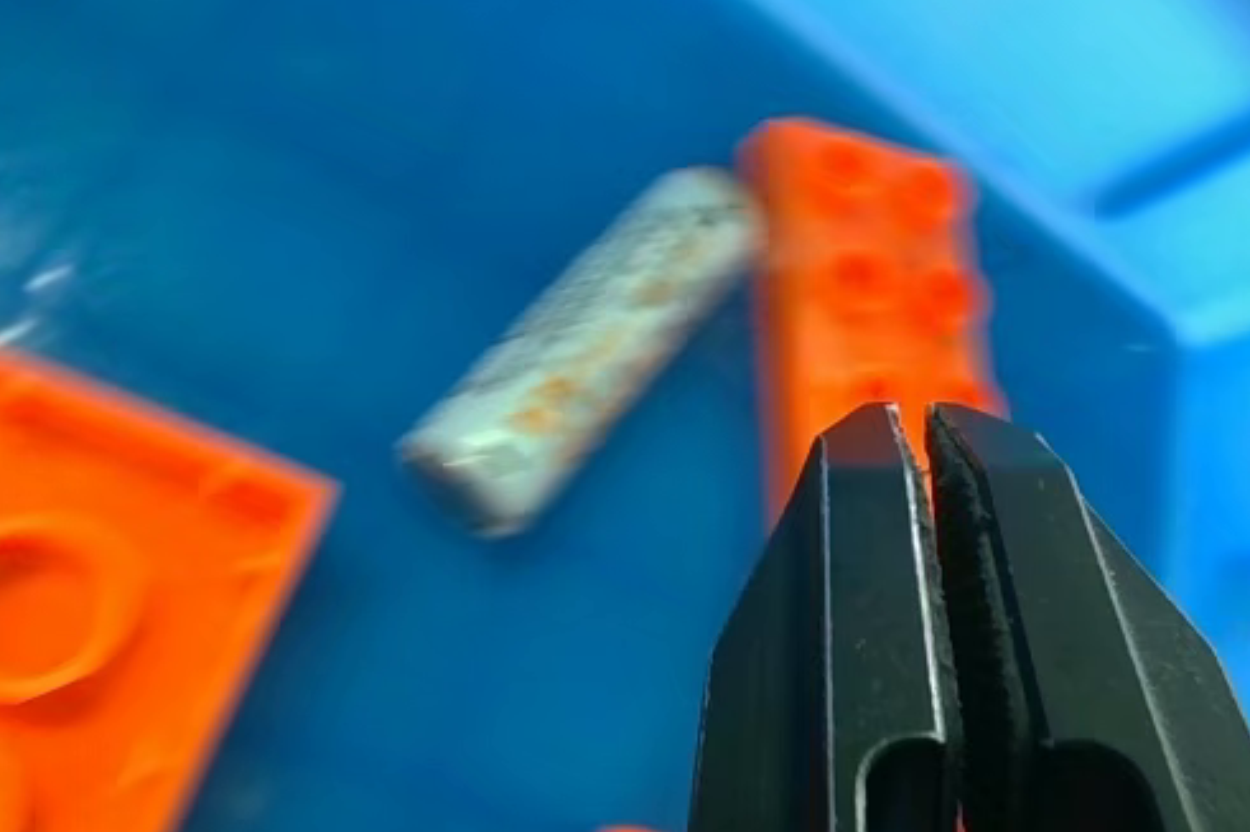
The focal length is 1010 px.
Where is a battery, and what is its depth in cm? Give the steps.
Pixel: (523, 421)
Opposite edges: (544, 295), (641, 388)
Span in the image = √((641 − 544)² + (388 − 295)²) = 134 px
Physical span ≈ 1.6 cm
Distance from the camera = focal length × physical span / span in the image = 1010 × 1.6 / 134 = 12.1 cm
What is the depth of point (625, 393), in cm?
12.3
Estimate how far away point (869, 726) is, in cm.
5.6
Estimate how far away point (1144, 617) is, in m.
0.066
